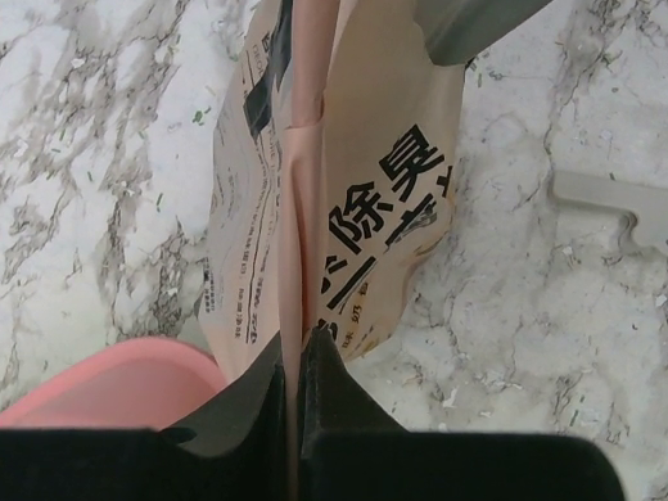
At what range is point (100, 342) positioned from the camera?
1.293 feet

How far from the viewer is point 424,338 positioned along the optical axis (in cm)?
35.7

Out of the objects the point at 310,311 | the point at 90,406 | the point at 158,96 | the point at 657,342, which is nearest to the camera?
the point at 310,311

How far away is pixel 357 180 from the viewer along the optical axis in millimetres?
167

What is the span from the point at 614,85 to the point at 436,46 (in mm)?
253

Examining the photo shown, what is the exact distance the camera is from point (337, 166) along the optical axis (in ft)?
0.514

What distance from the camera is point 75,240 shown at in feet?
1.325

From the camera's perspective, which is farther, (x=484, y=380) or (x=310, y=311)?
(x=484, y=380)

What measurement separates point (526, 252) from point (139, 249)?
11.41 inches

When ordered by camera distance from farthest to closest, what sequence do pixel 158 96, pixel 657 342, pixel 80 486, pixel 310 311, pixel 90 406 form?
pixel 158 96
pixel 657 342
pixel 90 406
pixel 310 311
pixel 80 486

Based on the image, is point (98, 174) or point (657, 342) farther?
point (98, 174)

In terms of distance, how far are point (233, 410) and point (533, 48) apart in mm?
359

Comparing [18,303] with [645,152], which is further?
[18,303]

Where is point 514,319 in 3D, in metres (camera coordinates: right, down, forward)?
(0.125, 0.048, 0.349)

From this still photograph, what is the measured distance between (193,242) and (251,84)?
19.5cm

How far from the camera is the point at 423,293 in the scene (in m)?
0.359

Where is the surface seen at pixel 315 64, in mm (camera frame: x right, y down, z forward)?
(-3, -33, 93)

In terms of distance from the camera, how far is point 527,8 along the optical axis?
0.147m

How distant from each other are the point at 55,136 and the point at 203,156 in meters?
0.131

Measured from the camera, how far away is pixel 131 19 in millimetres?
410

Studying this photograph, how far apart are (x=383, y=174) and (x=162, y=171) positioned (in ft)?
0.890

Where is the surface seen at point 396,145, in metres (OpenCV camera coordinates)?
(0.021, -0.035, 0.172)

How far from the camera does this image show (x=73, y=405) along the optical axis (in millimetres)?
243
